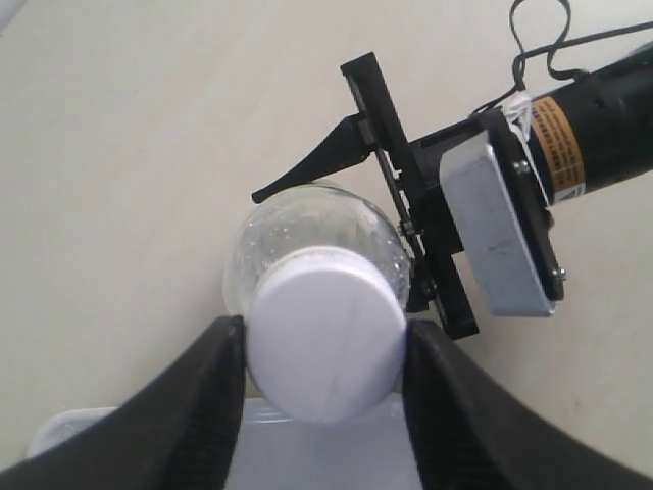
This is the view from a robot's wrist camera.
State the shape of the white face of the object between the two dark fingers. The white face is round.
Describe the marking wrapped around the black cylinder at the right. It has an orange-brown band with pale edging around it.
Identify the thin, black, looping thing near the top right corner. It is a cable.
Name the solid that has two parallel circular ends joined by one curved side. That solid is a cylinder.
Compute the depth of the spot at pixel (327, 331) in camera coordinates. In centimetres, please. Roughly 11 cm.
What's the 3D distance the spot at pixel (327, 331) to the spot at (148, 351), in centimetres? Roughly 25 cm.
